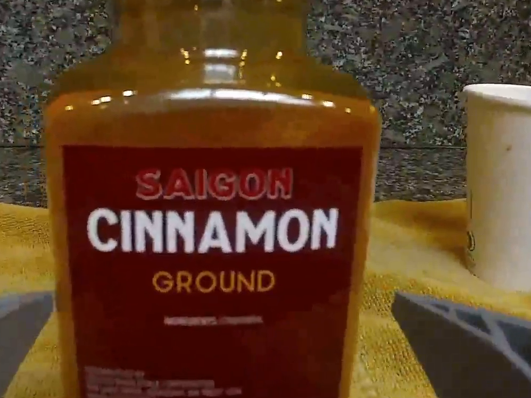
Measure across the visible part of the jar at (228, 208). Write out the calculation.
Physical size ≈ 6.8 cm
Edge pixels: (52, 220), (371, 200)
Apparent size = √((371 − 52)² + (220 − 200)²) = 320 px
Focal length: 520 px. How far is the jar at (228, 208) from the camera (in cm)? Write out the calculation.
Distance from the camera = focal length × physical size / apparent size = 520 × 6.8 / 320 = 11.1 cm
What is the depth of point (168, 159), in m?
0.10
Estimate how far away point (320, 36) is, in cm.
58.9
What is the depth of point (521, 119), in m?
0.25
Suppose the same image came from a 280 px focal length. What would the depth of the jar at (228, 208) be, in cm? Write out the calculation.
Distance from the camera = focal length × physical size / apparent size = 280 × 6.8 / 320 = 6.0 cm
